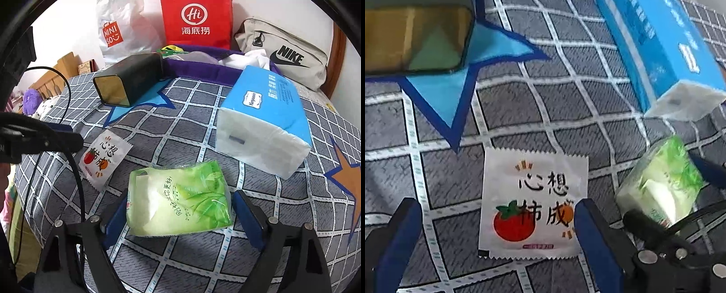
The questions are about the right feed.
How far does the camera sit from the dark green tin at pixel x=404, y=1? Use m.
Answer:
0.11 meters
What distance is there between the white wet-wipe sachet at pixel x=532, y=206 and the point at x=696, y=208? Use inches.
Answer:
6 inches
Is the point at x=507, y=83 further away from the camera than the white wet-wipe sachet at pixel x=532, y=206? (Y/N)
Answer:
Y
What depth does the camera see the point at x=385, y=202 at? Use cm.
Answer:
12 centimeters
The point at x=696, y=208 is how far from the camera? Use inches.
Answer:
9 inches
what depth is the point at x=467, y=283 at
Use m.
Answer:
0.13 meters
